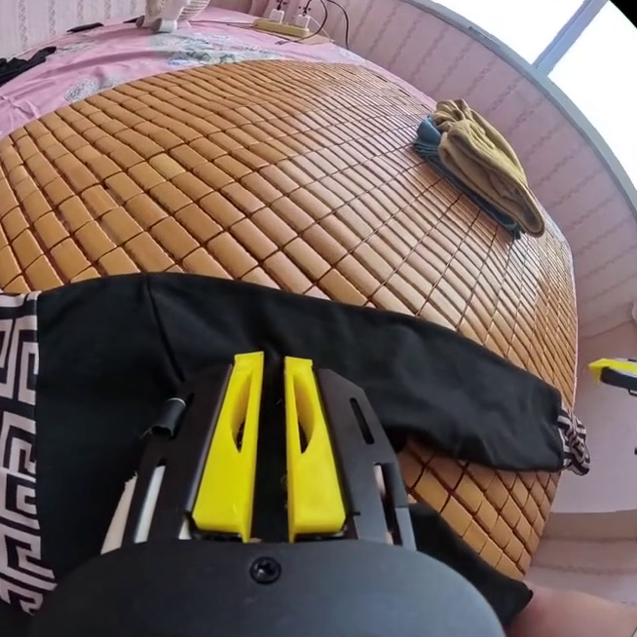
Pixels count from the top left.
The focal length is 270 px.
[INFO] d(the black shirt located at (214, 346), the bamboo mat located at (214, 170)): 186 millimeters.
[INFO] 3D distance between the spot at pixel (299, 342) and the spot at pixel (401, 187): 282 millimeters.
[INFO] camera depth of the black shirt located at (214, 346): 161 millimeters.
